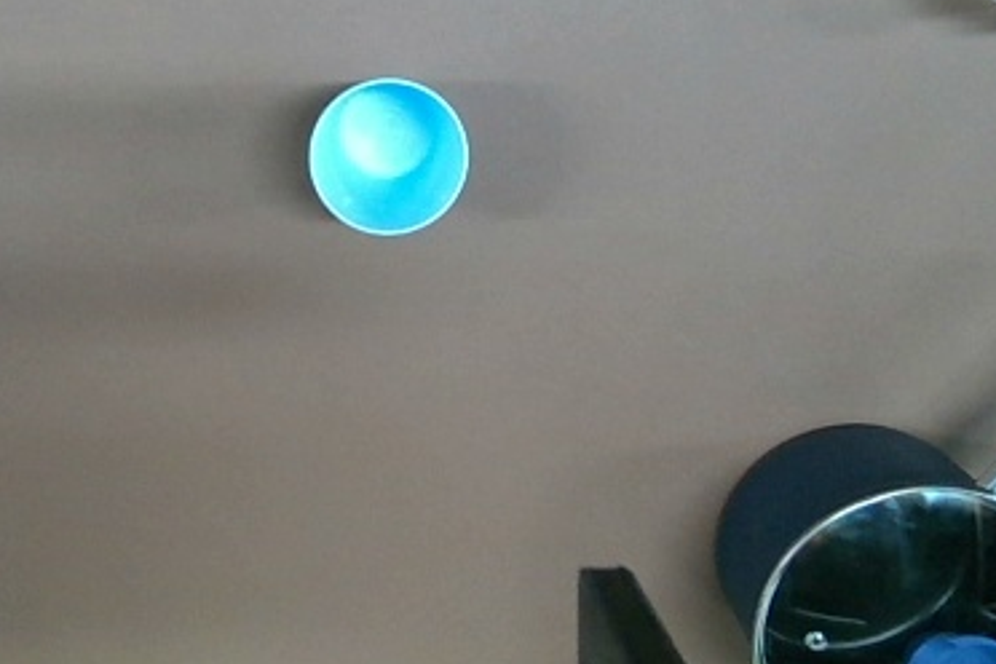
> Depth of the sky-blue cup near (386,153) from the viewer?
57 centimetres.
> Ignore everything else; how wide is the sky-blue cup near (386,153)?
8 centimetres.
